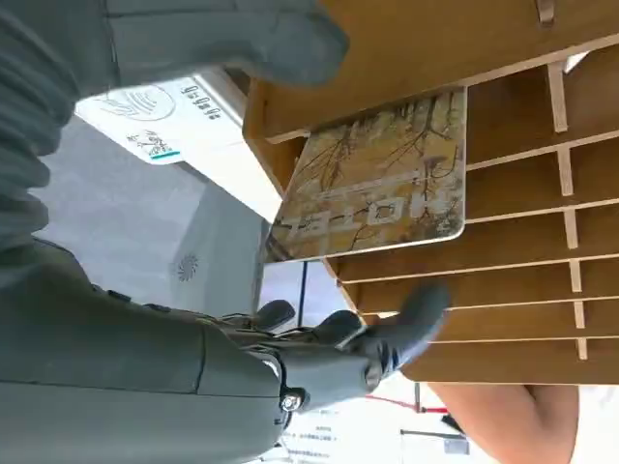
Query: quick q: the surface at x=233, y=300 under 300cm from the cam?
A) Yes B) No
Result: A) Yes
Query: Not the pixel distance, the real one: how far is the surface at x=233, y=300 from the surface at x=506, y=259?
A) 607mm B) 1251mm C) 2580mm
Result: B) 1251mm
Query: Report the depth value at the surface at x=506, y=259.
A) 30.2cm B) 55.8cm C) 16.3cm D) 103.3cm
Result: C) 16.3cm
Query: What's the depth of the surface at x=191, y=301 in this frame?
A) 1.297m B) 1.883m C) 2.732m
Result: A) 1.297m
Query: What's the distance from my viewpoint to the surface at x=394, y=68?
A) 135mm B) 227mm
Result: A) 135mm
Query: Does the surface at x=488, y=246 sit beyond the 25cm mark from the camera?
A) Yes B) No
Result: B) No
